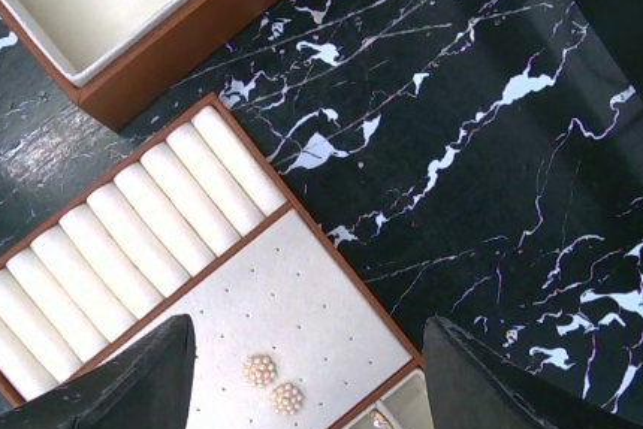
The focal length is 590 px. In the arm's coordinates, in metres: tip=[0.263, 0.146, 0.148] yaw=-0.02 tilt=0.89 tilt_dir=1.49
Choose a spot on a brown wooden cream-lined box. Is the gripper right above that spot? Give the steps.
Brown wooden cream-lined box: pixel (193, 230)
Going straight down, the gripper lands at: (290, 302)
Offset right in the image ≈ -0.044 m
Offset up in the image ≈ 0.032 m
Image right, in the arm's axes = (cos(yaw), sin(yaw)) = (cos(-0.02), sin(-0.02)) = (1.000, -0.020)
Image up, in the arm's axes = (-sin(yaw), cos(yaw)) = (0.020, 1.000)
Move = offset right × image right + offset up × image up = -0.044 × (1.000, -0.020) + 0.032 × (0.020, 1.000) = (-0.043, 0.033) m
Goal = tip + move = (0.263, 0.146) + (-0.043, 0.033) = (0.220, 0.179) m
Distance to move = √((-0.043)² + 0.033²) = 0.054 m
Lined up (within 0.02 m)? 0.054 ≥ 0.02, so no
